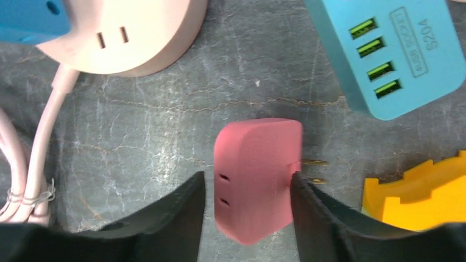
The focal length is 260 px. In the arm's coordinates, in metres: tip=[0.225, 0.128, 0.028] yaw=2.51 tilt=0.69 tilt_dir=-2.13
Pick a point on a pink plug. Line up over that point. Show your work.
Pink plug: at (256, 177)
Where the gripper would land: (248, 176)
Gap right in the image ≈ 0.004 m
Gap up in the image ≈ 0.006 m
Image right, in the arm's axes = (cos(yaw), sin(yaw)) = (cos(2.51), sin(2.51)) = (-0.807, 0.590)
Image up, in the arm's axes = (-sin(yaw), cos(yaw)) = (-0.590, -0.807)
Move = gap right · image right + gap up · image up = 0.004 · (-0.807, 0.590) + 0.006 · (-0.590, -0.807) = (-0.007, -0.002) m
New position = tip + move = (0.225, 0.128) + (-0.007, -0.002) = (0.218, 0.126) m
Distance to move = √((-0.007)² + (-0.002)²) = 0.007 m
Lined up already (within 0.02 m)? 0.007 < 0.02, so yes
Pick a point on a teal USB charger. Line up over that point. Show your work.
Teal USB charger: at (390, 55)
Where the gripper would land: (248, 176)
Gap right in the image ≈ 0.069 m
Gap up in the image ≈ 0.064 m
Image right, in the arm's axes = (cos(yaw), sin(yaw)) = (cos(2.51), sin(2.51)) = (-0.807, 0.590)
Image up, in the arm's axes = (-sin(yaw), cos(yaw)) = (-0.590, -0.807)
Move = gap right · image right + gap up · image up = 0.069 · (-0.807, 0.590) + 0.064 · (-0.590, -0.807) = (-0.093, -0.011) m
New position = tip + move = (0.225, 0.128) + (-0.093, -0.011) = (0.132, 0.117) m
Distance to move = √((-0.093)² + (-0.011)²) = 0.094 m
Lined up already (within 0.02 m)? 0.094 ≥ 0.02, so no
